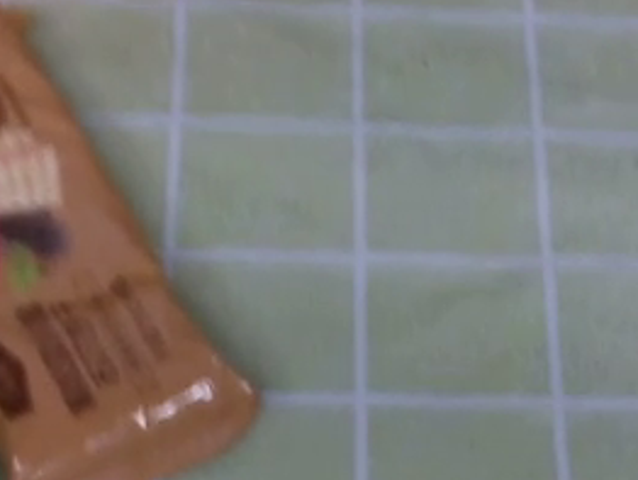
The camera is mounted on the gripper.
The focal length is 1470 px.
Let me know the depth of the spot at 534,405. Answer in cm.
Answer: 35.2 centimetres.
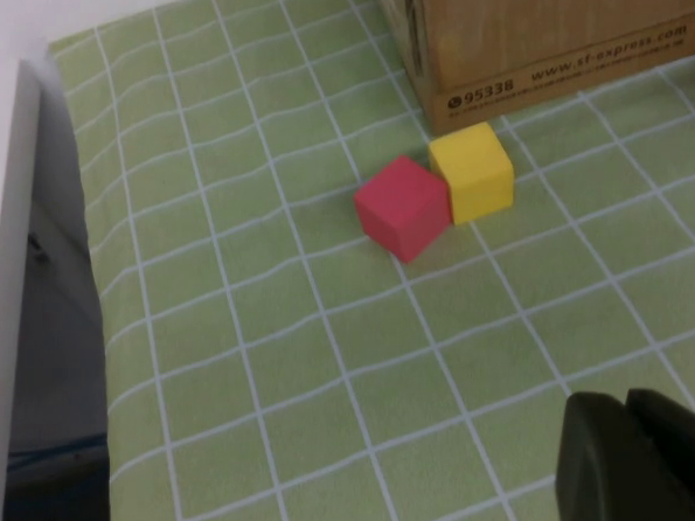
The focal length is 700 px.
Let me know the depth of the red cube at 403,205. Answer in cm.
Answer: 39.3 centimetres.
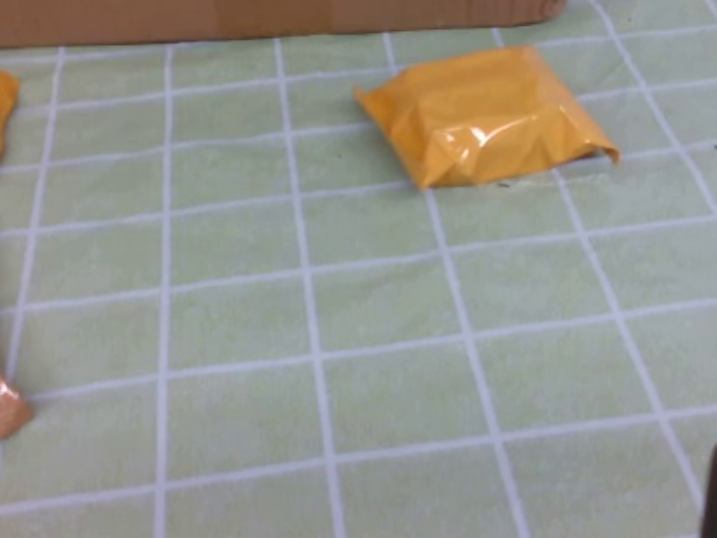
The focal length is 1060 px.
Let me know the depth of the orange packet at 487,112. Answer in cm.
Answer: 37.7 centimetres.
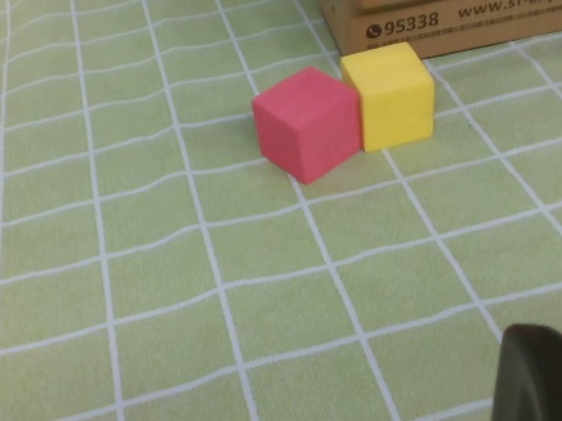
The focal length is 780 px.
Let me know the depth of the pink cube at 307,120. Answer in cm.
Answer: 37.4 centimetres.
